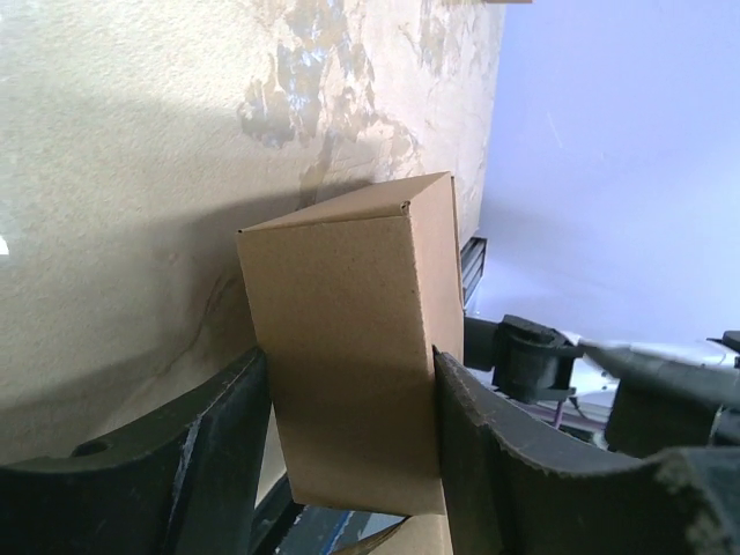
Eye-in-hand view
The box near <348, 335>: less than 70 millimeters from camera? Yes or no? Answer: No
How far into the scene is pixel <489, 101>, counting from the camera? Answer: 641 millimeters
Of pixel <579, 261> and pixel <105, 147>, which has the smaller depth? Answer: Pixel <105, 147>
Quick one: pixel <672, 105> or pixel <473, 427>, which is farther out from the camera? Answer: Pixel <672, 105>
